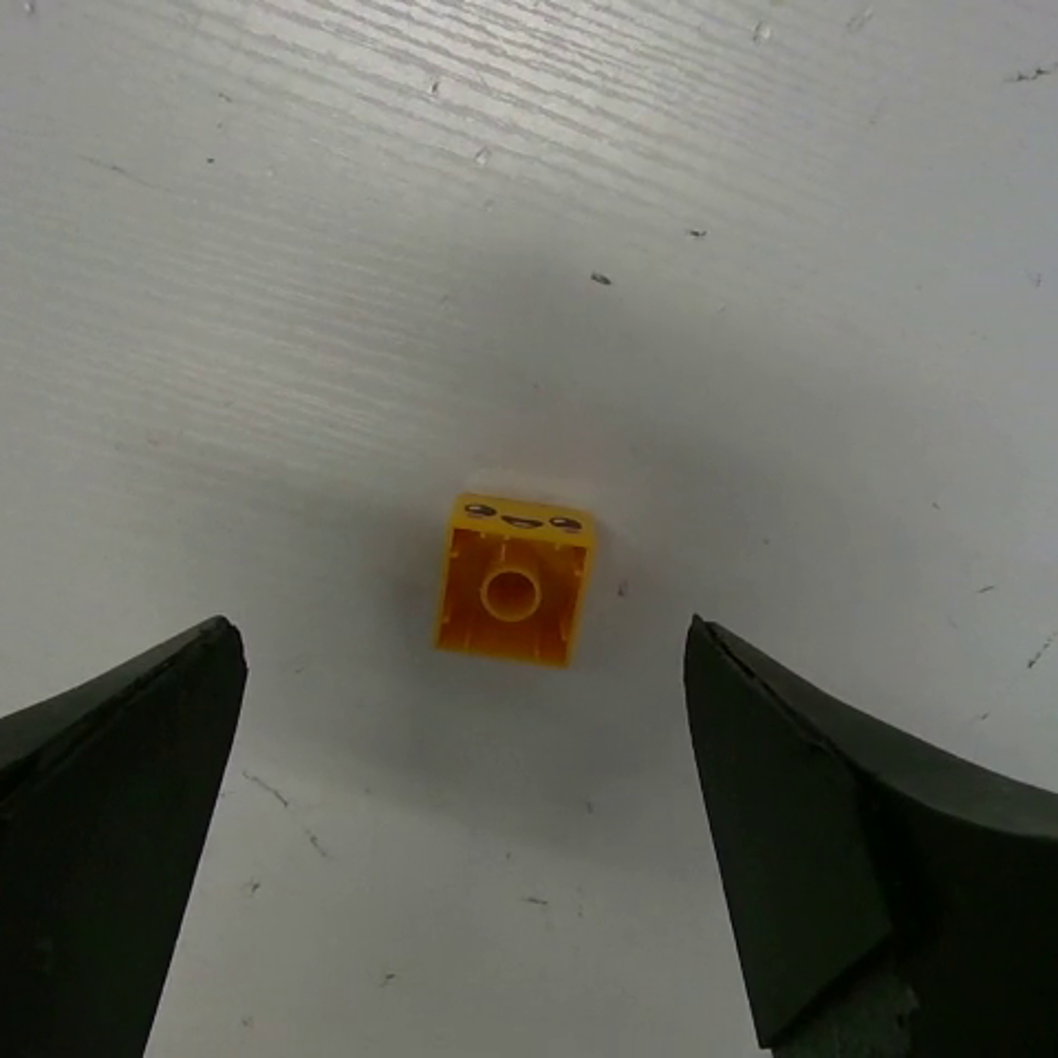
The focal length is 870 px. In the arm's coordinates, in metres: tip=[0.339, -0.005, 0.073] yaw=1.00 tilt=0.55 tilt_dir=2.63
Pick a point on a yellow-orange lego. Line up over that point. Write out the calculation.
Yellow-orange lego: at (521, 556)
Spot straight below the gripper: (476, 553)
Offset right in the image ≈ 0.010 m
Offset up in the image ≈ 0.001 m
Image right, in the arm's axes = (cos(yaw), sin(yaw)) = (cos(1.00), sin(1.00)) = (0.540, 0.841)
Image up, in the arm's axes = (-sin(yaw), cos(yaw)) = (-0.841, 0.540)
Move = offset right × image right + offset up × image up = 0.010 × (0.540, 0.841) + 0.001 × (-0.841, 0.540) = (0.005, 0.009) m
Target = tip + move = (0.339, -0.005) + (0.005, 0.009) = (0.344, 0.004) m
Distance to move = √(0.005² + 0.009²) = 0.010 m
Lined up before moving (within 0.02 m)? 0.010 < 0.02, so yes
